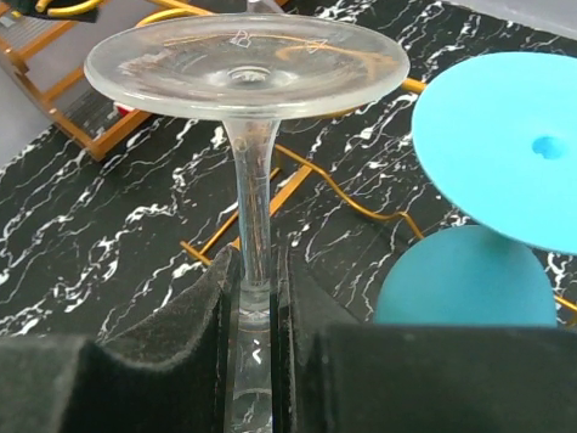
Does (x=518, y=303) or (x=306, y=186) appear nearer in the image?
(x=518, y=303)

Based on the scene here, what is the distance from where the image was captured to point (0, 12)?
0.596 metres

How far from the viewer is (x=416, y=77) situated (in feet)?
1.983

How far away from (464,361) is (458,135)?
108mm

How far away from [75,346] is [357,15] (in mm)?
731

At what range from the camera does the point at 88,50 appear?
28.44 inches

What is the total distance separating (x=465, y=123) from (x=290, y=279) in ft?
0.221

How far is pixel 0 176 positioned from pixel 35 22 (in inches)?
8.78

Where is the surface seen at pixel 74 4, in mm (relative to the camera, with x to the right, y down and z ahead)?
(-164, -162, 357)

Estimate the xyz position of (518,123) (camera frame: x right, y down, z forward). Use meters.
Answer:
(0.065, -0.026, 0.133)

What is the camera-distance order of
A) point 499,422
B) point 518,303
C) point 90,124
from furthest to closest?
point 90,124 > point 518,303 > point 499,422

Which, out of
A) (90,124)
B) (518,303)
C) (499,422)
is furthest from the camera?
(90,124)

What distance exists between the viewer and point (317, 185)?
552 mm

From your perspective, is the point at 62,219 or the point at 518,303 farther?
the point at 62,219

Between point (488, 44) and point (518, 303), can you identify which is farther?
point (488, 44)

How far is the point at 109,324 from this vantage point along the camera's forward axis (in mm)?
518

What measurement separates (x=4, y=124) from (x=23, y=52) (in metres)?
0.174

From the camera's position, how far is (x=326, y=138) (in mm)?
585

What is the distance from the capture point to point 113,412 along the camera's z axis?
0.039 metres

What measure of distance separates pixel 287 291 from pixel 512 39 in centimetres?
62.7

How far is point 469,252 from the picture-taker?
0.182m

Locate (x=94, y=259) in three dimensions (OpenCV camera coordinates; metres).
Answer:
(-0.230, 0.051, 0.565)

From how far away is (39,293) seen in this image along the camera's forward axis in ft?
1.828
